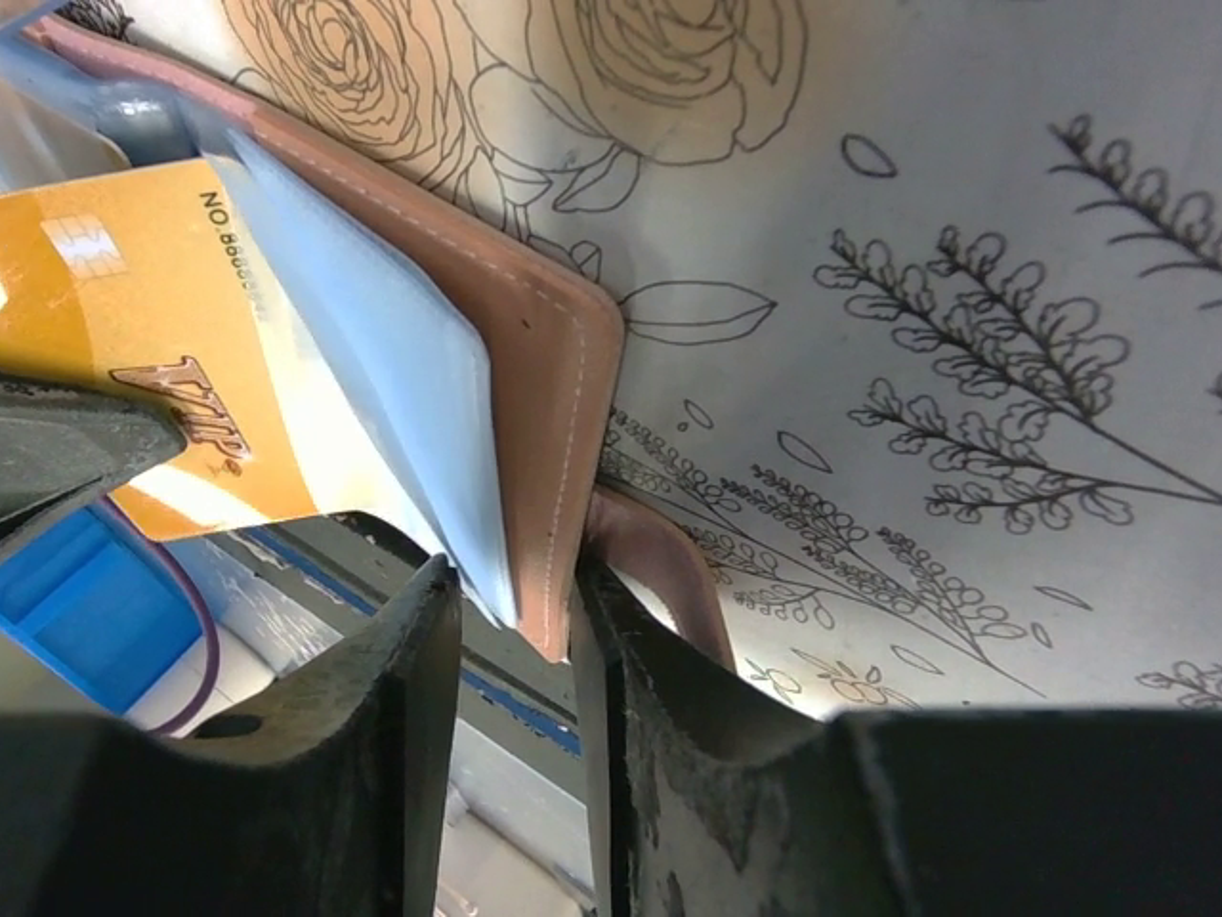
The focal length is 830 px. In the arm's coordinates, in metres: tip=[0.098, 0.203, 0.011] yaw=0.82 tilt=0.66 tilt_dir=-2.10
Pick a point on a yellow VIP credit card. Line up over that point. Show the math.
Yellow VIP credit card: at (92, 272)
Where the gripper would land: (515, 569)
Gap right in the picture: about -0.070 m
Gap up in the picture: about 0.044 m
Picture right, in the arm's axes = (cos(yaw), sin(yaw)) = (cos(0.82), sin(0.82)) = (0.682, 0.731)
Picture up, in the arm's axes = (-sin(yaw), cos(yaw)) = (-0.731, 0.682)
Move = gap right * picture right + gap up * picture up = -0.070 * (0.682, 0.731) + 0.044 * (-0.731, 0.682) = (-0.080, -0.021) m
New position = tip + move = (0.098, 0.203) + (-0.080, -0.021) = (0.018, 0.182) m
Distance to move = sqrt((-0.080)^2 + (-0.021)^2) = 0.083 m
Already lined up (within 0.02 m)? 0.083 >= 0.02, so no
